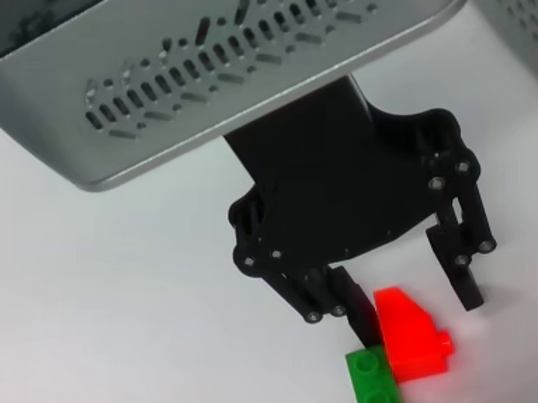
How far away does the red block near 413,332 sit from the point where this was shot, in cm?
Depth: 31.5 centimetres.
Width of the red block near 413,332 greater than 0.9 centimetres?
yes
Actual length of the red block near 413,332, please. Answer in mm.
I'd put the red block near 413,332 at 30 millimetres.
